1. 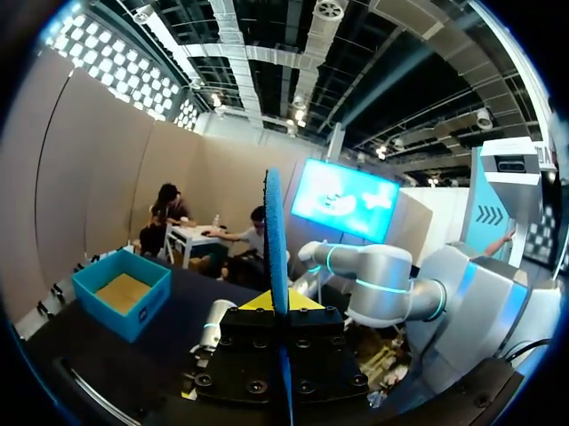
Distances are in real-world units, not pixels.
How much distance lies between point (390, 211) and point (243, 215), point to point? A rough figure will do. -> Around 1.7 meters
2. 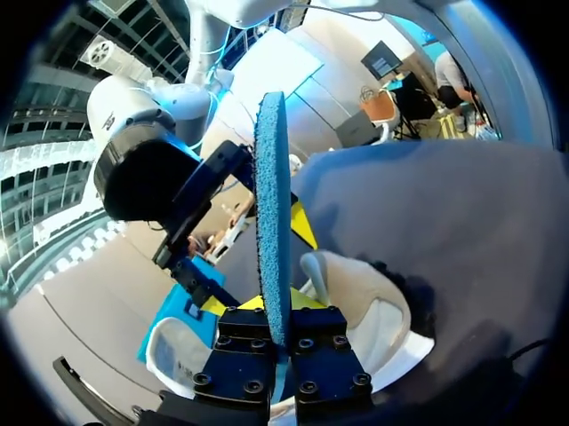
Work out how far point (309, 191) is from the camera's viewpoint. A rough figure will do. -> Around 0.6 meters
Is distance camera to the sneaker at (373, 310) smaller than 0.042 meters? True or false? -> False
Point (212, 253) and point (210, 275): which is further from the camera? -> Point (212, 253)
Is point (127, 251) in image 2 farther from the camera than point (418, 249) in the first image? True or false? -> False
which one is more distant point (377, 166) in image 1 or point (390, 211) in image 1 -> Point (377, 166) in image 1
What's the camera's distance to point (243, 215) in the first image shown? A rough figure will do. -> Around 2.4 meters
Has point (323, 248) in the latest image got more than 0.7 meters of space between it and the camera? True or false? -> False
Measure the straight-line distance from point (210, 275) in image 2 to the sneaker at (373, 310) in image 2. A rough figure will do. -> Around 0.6 meters
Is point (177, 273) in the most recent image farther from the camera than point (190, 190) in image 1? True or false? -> False
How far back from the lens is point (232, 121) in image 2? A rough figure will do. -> Around 1.9 meters
